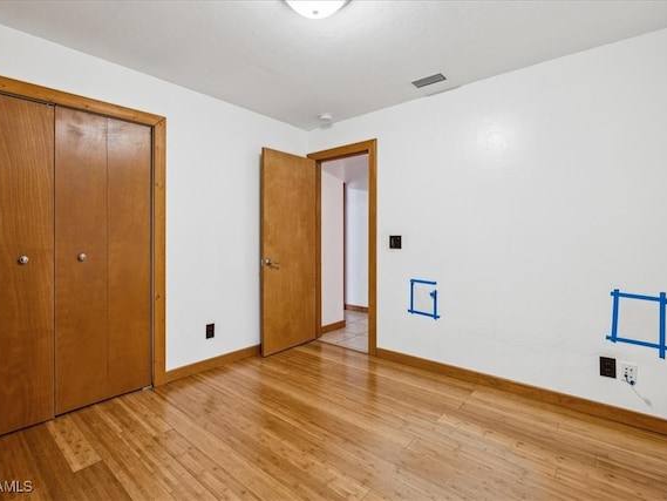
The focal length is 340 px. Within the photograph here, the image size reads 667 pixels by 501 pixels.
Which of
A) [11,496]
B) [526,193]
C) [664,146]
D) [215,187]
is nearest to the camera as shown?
[11,496]

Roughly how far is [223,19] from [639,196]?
2.66m

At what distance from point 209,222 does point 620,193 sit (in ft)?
9.76

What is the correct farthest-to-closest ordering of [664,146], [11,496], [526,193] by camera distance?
[526,193] → [664,146] → [11,496]

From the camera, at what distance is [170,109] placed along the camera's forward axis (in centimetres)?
263

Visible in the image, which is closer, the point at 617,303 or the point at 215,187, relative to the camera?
the point at 617,303

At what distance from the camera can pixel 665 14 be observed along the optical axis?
1864 mm

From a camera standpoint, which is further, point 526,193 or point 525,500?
point 526,193

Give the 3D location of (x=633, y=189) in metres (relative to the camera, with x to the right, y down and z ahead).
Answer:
(1.84, -0.37, 2.09)

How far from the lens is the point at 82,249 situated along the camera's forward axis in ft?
7.20

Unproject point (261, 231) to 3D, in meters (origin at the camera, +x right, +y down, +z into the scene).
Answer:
(-0.70, -0.18, 3.25)

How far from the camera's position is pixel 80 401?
86.2 inches

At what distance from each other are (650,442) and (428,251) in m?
1.75

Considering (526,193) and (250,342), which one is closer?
(526,193)

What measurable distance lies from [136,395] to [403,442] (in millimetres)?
1885

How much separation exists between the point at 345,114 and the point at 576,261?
2.32 metres

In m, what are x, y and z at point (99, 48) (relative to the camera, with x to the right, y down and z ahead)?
(-1.52, -1.30, 2.14)

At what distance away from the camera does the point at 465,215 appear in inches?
108

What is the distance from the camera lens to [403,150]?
307 cm

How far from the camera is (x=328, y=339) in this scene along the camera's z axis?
3830 mm

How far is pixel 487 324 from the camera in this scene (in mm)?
2650

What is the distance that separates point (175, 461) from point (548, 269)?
2.58 metres

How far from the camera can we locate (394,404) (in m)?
2.33
